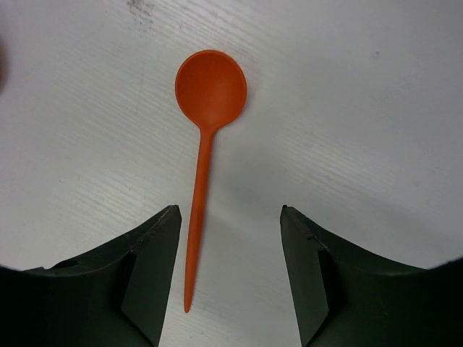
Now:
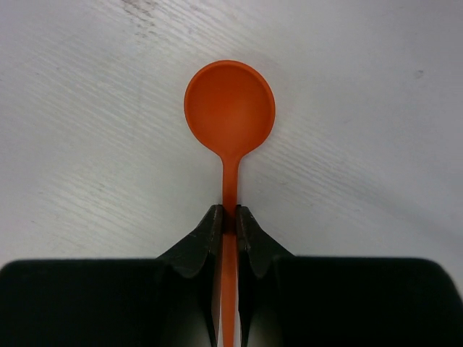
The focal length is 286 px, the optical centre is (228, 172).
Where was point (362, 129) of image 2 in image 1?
[327, 104]
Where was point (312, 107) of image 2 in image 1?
[282, 85]
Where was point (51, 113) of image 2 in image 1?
[75, 94]
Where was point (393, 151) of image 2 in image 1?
[356, 123]
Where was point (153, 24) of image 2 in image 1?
[151, 22]
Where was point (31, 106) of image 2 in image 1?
[60, 88]
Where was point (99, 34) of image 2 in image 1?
[110, 31]
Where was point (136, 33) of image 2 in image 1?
[138, 29]
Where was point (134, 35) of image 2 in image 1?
[137, 31]
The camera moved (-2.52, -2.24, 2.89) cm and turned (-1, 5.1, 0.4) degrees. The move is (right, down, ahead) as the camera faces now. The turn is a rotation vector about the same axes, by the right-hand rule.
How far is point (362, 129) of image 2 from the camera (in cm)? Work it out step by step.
In image 1: (327, 104)
Lens distortion: small
Corrected for the turn = (327, 104) rotated by (1, -5.1, -0.4) degrees = (299, 100)
Parallax in x = 299 - 362 = -63 px
Pixels from centre = 299 - 228 = 71 px
Depth = (focal length * move right - pixels from centre * move ahead) / parallax = (286 * (-2.52) - 71 * 2.89) / (-63) = (-720.72 - 205.19) / (-63) = -925.91 / (-63) = 14.7 cm
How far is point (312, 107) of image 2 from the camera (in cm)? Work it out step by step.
In image 1: (282, 85)
Lens distortion: small
Corrected for the turn = (282, 85) rotated by (1, -5.1, -0.4) degrees = (256, 80)
Parallax in x = 256 - 312 = -56 px
Pixels from centre = 256 - 228 = 28 px
Depth = (focal length * move right - pixels from centre * move ahead) / parallax = (286 * (-2.52) - 28 * 2.89) / (-56) = (-720.72 - 80.92) / (-56) = -801.64 / (-56) = 14.3 cm
